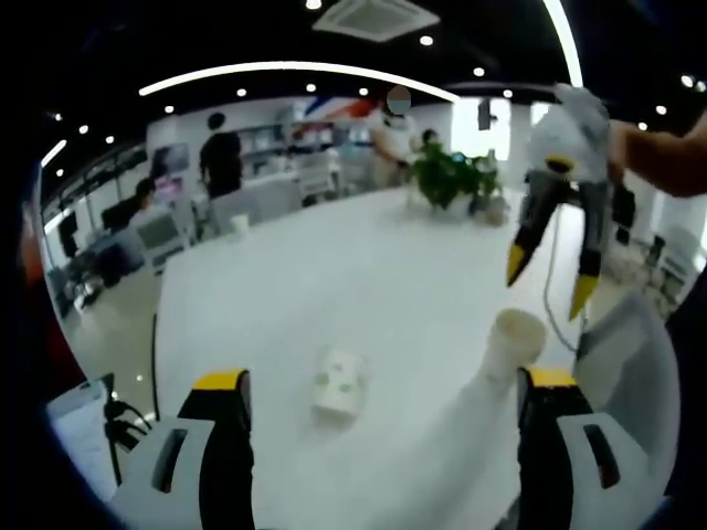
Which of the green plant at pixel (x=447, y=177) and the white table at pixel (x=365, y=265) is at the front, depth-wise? The white table, it seems.
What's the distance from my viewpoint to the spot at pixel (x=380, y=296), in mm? It's roughly 486 mm from the lens.
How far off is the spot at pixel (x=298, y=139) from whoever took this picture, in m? 4.352 m from the camera.
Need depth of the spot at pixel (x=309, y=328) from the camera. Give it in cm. Looks like 40.6 cm.
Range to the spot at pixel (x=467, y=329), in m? Around 0.391 m.
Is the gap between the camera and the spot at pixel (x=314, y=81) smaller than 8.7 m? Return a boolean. True
